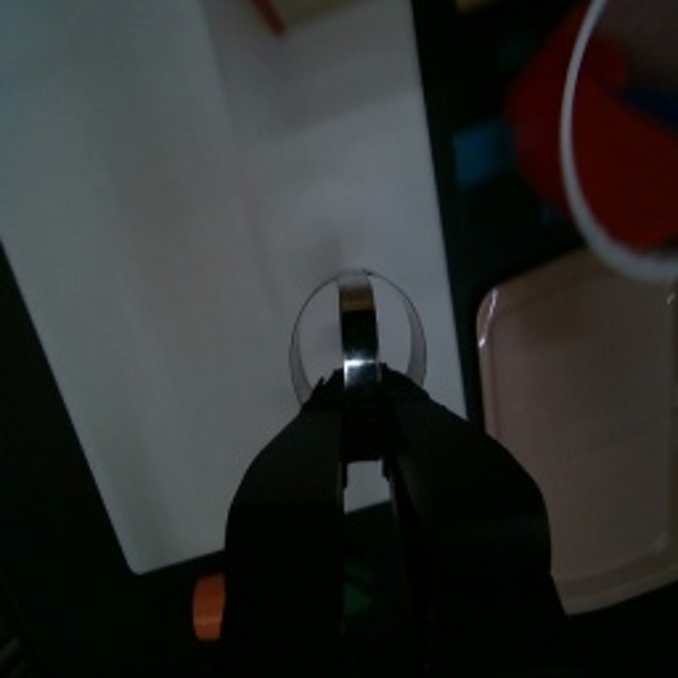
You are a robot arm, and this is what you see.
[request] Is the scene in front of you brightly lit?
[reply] No, it's quite dark.
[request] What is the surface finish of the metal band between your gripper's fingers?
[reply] Smooth and shiny.
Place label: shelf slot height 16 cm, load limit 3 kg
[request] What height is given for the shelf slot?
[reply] The shelf slot height is 16 cm.
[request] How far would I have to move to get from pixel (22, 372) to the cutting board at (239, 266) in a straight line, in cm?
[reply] Estimated: 13.1 centimetres.
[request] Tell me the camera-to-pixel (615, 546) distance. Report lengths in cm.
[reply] Roughly 25.9 centimetres from the viewpoint.
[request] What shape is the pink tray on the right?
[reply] It looks rectangular with rounded corners.
